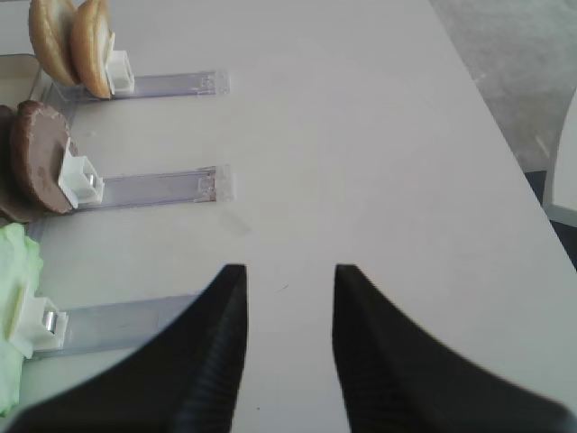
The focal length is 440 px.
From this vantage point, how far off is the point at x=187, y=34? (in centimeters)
55.9cm
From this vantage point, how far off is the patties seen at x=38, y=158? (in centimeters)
32.9cm
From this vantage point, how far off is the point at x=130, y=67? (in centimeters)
51.3cm
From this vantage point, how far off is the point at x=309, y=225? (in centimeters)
38.5cm
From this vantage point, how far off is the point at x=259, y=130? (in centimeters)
45.6cm
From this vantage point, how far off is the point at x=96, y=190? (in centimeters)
38.9cm
